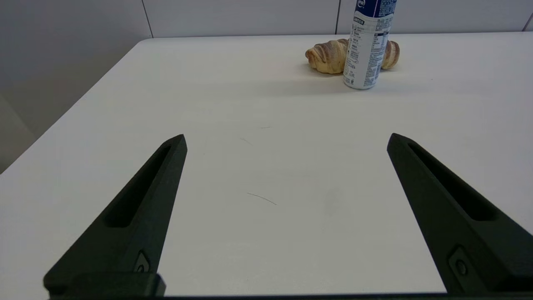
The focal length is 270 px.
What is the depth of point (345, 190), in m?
0.253
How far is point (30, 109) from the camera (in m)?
0.673
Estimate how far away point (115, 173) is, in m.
0.276
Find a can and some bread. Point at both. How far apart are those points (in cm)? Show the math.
Can: at (365, 71), depth: about 37.4 cm
Bread: at (326, 54), depth: about 41.1 cm
Gap across the image: about 5.9 cm
Depth gap = 41.1 - 37.4 = 3.7 cm
Total distance = sqrt(gap across the image^2 + depth gap^2) = sqrt(5.9^2 + 3.7^2) = 7.0 cm
